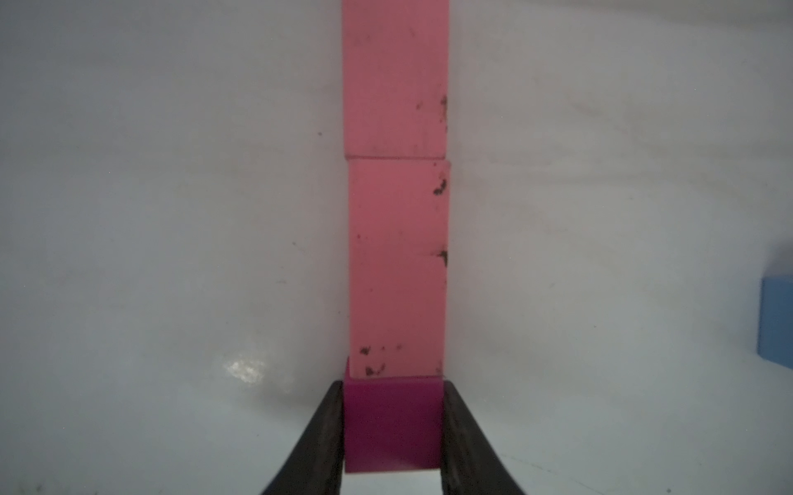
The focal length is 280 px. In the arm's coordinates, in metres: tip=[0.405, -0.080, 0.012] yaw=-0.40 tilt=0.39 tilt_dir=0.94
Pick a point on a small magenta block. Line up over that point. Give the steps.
Small magenta block: pixel (392, 422)
Going straight down, the gripper lands at: (393, 398)
Gap right in the picture: about -0.002 m
Gap up in the picture: about 0.002 m
Picture right, in the arm's axes = (cos(yaw), sin(yaw)) = (cos(-0.40), sin(-0.40)) = (0.921, -0.389)
Picture up, in the arm's axes = (-sin(yaw), cos(yaw)) = (0.389, 0.921)
Move = gap right * picture right + gap up * picture up = -0.002 * (0.921, -0.389) + 0.002 * (0.389, 0.921) = (-0.001, 0.003) m
New position = tip + move = (0.405, -0.080) + (-0.001, 0.003) = (0.404, -0.077) m
Distance to move = sqrt((-0.001)^2 + 0.003^2) = 0.003 m
Already lined up (within 0.02 m)? 0.003 < 0.02, so yes
